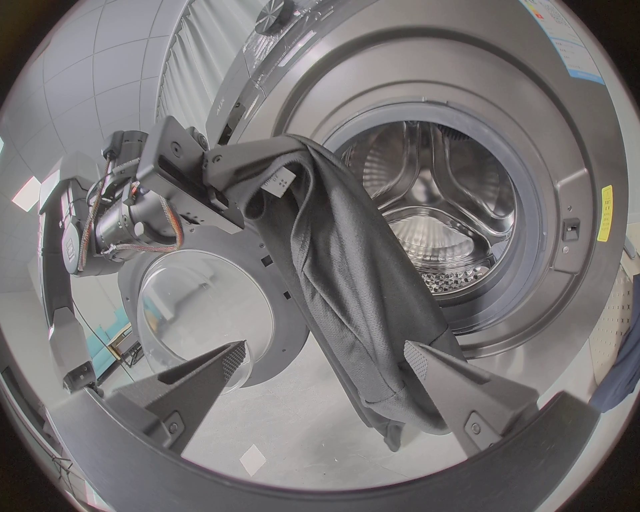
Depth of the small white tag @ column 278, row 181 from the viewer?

Roughly 0.107 m.

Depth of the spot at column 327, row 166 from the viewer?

Roughly 0.103 m.

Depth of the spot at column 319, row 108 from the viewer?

Roughly 0.163 m.

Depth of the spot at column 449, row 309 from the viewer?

Roughly 0.235 m.

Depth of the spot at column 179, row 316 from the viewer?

Roughly 0.291 m.

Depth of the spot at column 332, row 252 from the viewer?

Roughly 0.116 m.

